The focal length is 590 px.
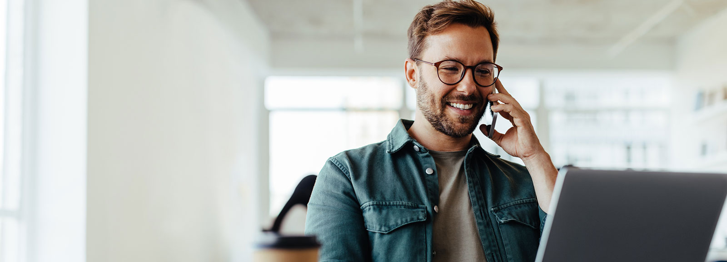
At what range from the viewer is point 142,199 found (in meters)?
2.95

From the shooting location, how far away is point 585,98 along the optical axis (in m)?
6.81

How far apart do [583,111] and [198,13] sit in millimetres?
4666

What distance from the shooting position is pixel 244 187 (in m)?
5.60

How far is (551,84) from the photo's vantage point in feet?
22.2

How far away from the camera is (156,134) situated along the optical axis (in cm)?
319

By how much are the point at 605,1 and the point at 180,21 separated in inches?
141

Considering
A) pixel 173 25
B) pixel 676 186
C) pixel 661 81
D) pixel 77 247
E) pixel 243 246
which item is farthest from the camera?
pixel 661 81

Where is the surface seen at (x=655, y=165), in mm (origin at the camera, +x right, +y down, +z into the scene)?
(3335, 397, 6762)

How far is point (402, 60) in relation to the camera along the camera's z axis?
6402 mm

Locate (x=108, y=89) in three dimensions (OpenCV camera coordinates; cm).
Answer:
(-110, -18, 254)

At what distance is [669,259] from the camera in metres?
0.95

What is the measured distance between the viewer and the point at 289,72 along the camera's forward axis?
648 centimetres

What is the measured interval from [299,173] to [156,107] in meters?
3.52

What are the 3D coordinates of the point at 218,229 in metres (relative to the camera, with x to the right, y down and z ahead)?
(-1.12, 0.76, 4.58)

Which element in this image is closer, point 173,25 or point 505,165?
point 505,165

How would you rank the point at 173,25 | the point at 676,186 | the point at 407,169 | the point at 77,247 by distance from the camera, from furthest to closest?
the point at 173,25, the point at 77,247, the point at 407,169, the point at 676,186

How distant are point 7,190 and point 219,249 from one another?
2.49 m

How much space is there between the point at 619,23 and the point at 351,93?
283 centimetres

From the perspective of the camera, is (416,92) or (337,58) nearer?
(416,92)

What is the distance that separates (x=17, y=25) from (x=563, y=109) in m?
5.80

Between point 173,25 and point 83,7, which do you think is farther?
point 173,25

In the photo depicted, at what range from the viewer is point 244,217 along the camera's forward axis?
5.60m
